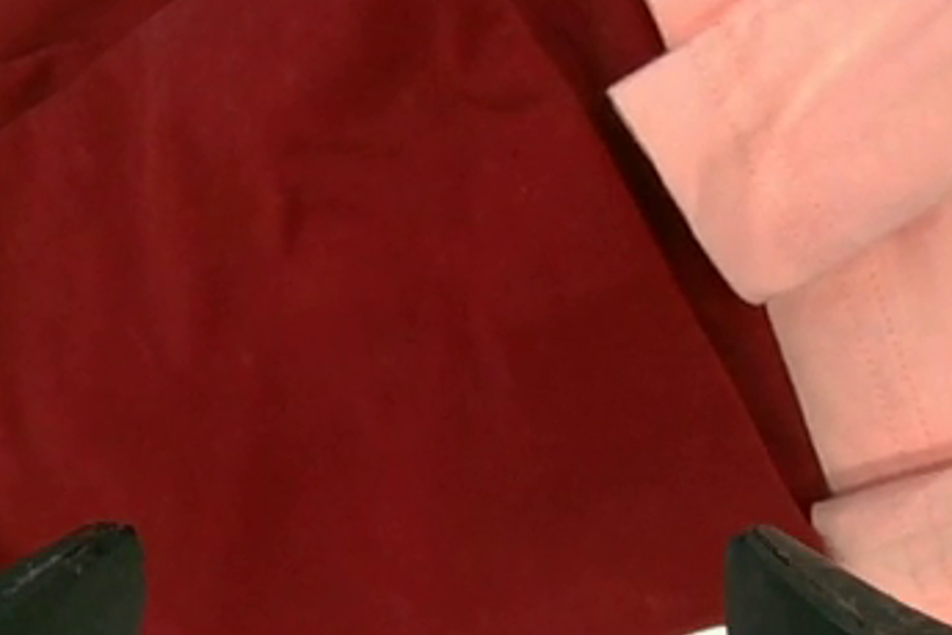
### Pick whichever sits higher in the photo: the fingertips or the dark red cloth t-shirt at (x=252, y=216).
In the photo, the dark red cloth t-shirt at (x=252, y=216) appears higher than the fingertips.

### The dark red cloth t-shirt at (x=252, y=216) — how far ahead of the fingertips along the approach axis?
Something like 12.6 centimeters.

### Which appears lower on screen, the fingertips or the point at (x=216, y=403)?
The fingertips are lower in the shot.

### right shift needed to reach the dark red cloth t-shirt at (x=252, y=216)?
no

